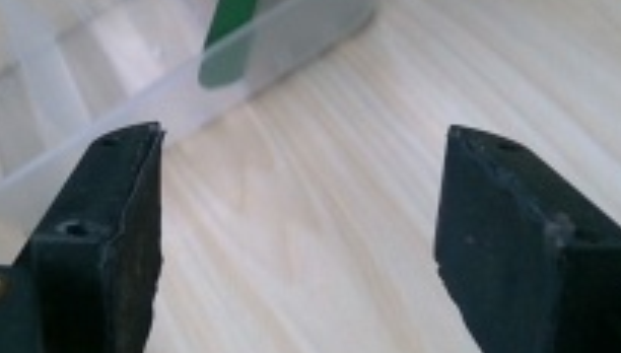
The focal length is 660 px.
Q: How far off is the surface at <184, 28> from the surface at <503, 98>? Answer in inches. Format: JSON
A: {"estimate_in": 6.8}
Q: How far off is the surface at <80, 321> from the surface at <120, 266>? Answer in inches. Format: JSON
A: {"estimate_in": 0.3}
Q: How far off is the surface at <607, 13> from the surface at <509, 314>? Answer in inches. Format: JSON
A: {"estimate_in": 10.2}
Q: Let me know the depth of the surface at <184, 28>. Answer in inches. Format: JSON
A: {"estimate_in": 14.2}
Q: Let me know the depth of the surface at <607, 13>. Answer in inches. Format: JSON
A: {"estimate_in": 11.9}
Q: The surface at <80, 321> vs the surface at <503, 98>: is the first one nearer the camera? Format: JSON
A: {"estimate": true}
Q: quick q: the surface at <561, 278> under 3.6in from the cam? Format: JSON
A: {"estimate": true}
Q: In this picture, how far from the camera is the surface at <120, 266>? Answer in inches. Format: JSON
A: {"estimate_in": 2.8}
